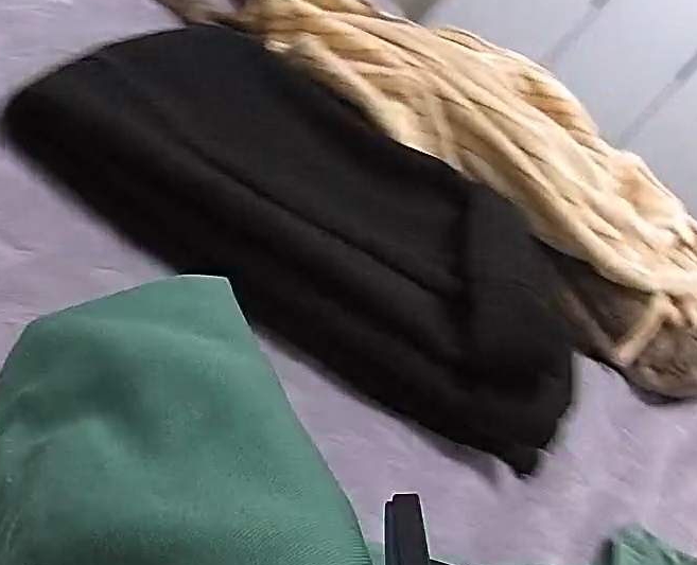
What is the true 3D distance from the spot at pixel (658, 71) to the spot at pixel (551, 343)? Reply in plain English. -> 191.2 centimeters or so.
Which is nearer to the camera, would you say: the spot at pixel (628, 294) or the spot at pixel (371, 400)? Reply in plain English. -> The closer one is the spot at pixel (371, 400).
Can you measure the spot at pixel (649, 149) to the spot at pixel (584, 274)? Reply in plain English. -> That's roughly 162.9 centimeters.
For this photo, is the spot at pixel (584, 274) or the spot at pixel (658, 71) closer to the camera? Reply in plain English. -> That's the spot at pixel (584, 274).
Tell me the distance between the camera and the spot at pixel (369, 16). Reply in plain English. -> It's about 68.6 centimeters away.
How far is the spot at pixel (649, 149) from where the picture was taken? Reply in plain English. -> I'd say 204.3 centimeters.
